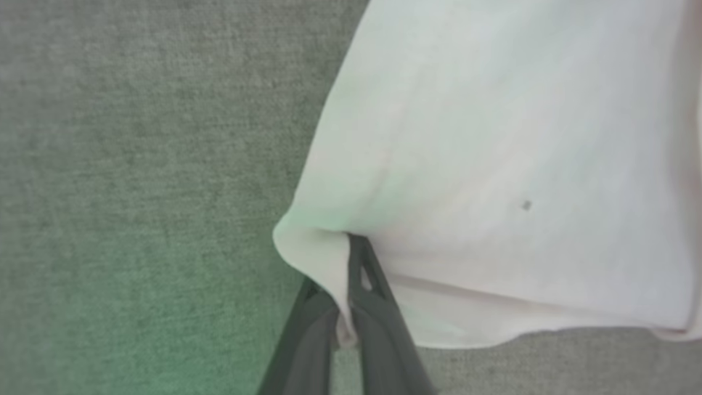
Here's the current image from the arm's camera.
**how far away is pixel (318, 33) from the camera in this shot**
2.9 inches

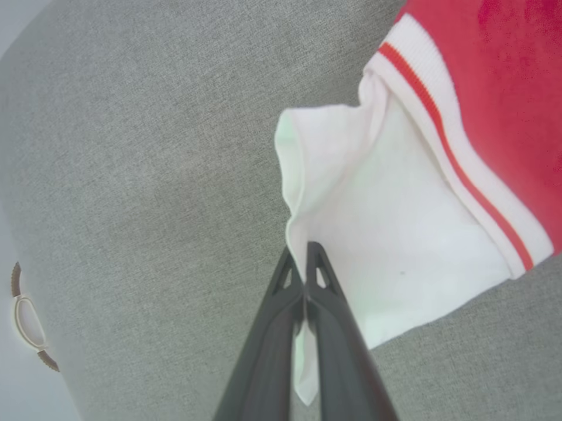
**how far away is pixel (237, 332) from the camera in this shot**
7.5 inches

